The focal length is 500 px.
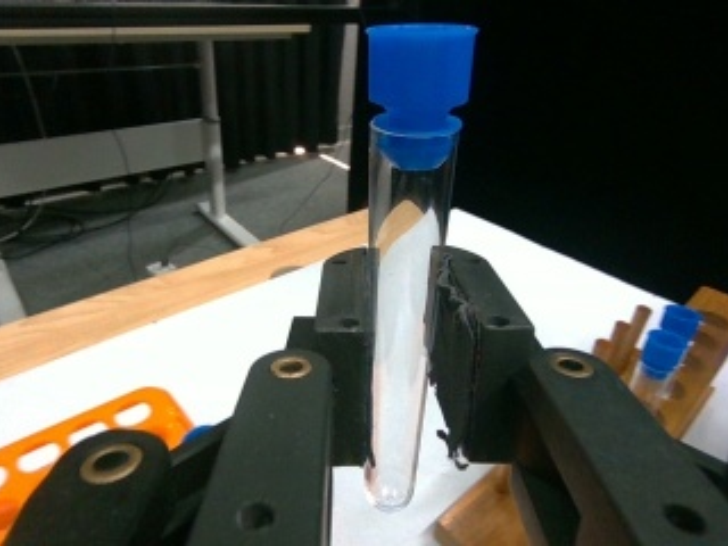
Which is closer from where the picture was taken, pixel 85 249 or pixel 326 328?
pixel 326 328

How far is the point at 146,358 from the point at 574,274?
16.50 inches

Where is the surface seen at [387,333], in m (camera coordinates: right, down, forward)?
(0.004, 0.010, 0.082)

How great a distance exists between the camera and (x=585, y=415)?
0.06 m

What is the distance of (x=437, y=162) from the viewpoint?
6.8cm

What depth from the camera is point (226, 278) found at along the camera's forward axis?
1.645ft

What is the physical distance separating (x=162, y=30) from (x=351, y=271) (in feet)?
4.18

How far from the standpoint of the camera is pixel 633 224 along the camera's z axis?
98.4 centimetres

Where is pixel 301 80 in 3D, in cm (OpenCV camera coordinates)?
(-30.8, -94.6, 242.4)

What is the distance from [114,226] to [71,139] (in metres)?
0.42

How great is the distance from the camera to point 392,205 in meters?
0.07

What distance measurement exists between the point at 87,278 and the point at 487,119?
1.28m

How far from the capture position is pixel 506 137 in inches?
46.87

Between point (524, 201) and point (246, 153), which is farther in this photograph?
point (246, 153)

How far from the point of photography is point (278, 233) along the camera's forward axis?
1.86m

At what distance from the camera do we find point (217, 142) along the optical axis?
5.678 ft

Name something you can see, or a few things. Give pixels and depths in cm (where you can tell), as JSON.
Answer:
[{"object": "clear test tube", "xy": [403, 296]}, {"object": "blue cap", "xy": [422, 87], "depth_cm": 6.2}]
